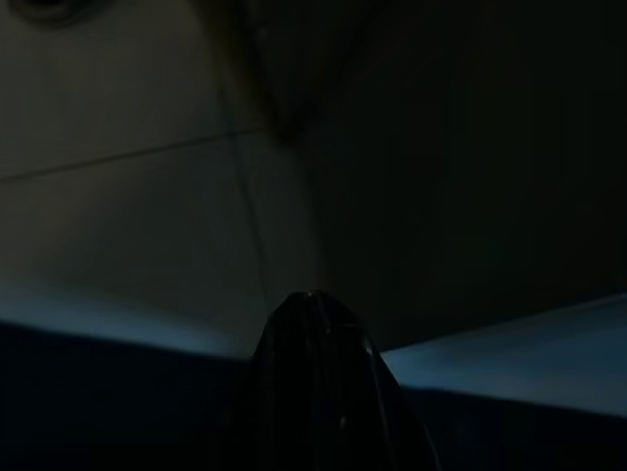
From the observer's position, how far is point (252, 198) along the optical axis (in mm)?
713

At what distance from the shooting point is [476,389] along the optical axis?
2.206 feet

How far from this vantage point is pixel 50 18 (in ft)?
2.42

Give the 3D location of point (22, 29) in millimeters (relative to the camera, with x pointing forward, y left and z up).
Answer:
(744, 398, 282)

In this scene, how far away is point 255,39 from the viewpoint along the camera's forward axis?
509 mm

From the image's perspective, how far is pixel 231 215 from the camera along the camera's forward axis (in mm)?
704

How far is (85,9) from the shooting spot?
2.483 ft

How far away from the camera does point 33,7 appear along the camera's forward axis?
2.397ft

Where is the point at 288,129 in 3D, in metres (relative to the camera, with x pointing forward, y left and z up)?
(0.696, 0.031, 0.130)

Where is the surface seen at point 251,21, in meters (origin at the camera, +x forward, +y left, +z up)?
(0.484, 0.054, 0.184)

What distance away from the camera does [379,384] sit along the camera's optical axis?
0.08 meters

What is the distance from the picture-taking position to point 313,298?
0.10 metres
